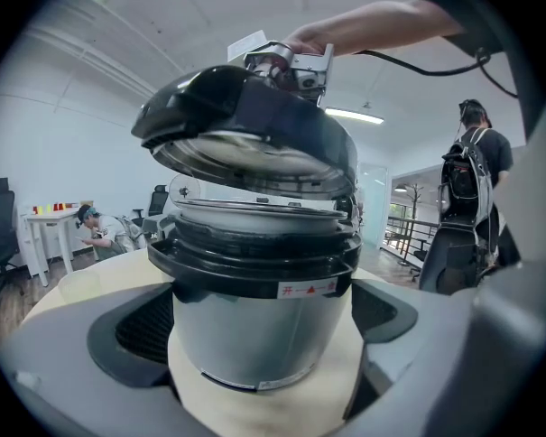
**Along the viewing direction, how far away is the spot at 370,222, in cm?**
Looks like 357 cm.

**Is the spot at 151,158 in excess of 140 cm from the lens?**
Yes.

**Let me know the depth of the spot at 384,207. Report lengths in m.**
That's 3.34 m.

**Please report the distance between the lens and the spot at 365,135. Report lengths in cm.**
It's roughly 321 cm from the lens.

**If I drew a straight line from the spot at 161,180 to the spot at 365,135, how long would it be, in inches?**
About 221 in, straight-line.

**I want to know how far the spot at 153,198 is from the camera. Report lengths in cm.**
It's 237 cm away.

